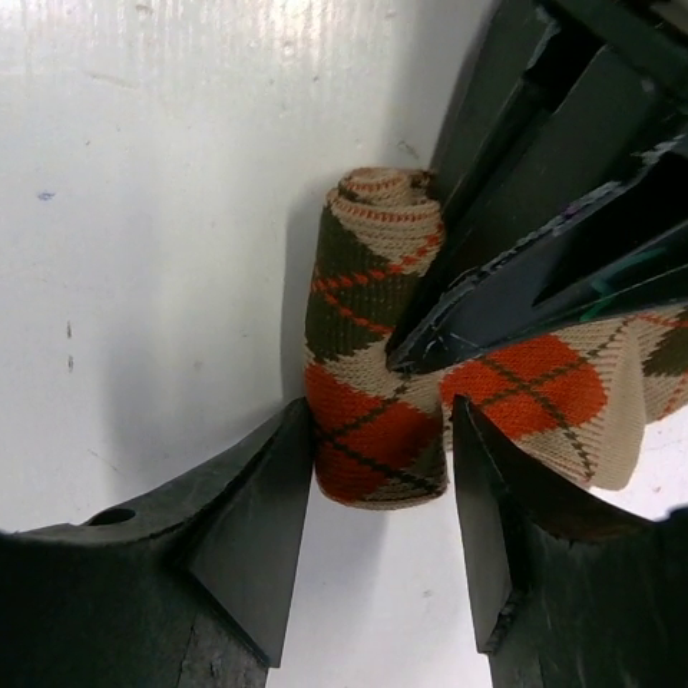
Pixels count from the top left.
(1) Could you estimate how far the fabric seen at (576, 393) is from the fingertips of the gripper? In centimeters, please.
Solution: approx. 5.8 centimetres
